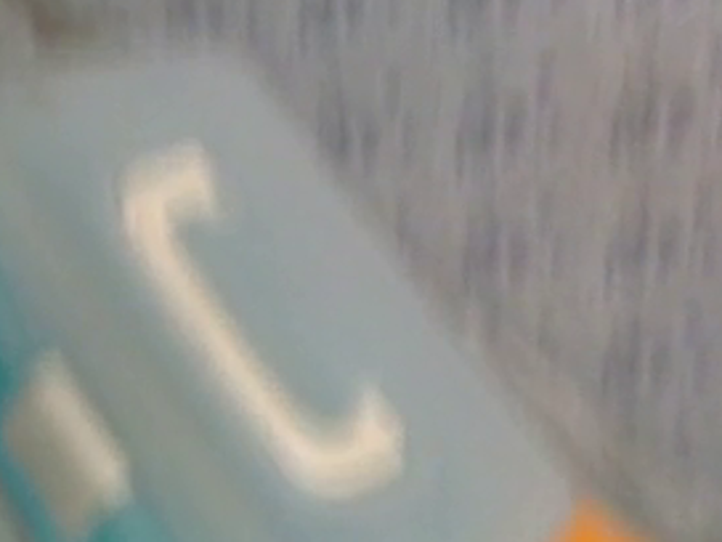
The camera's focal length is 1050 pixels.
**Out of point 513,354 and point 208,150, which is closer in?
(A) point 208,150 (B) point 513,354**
A

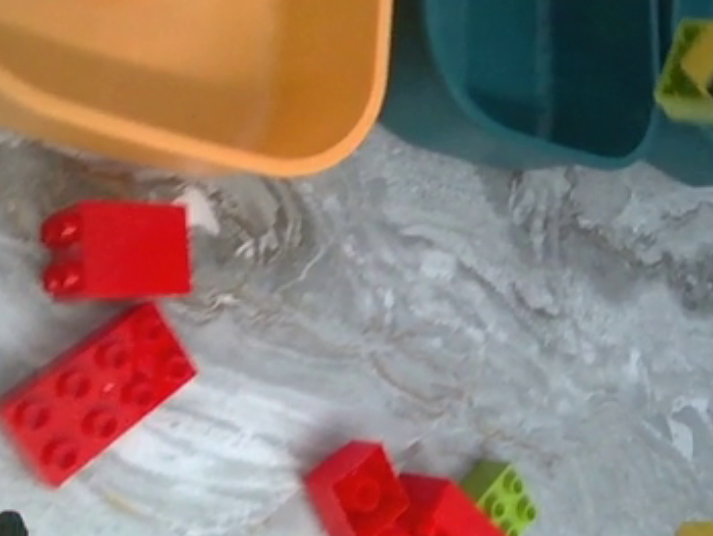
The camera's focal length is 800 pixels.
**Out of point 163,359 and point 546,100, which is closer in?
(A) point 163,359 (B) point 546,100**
A

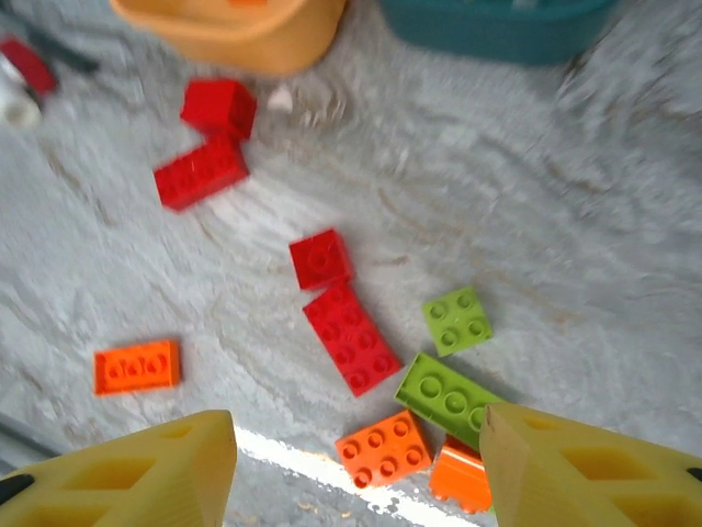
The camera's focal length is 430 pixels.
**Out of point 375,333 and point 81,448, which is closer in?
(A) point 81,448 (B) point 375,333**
B

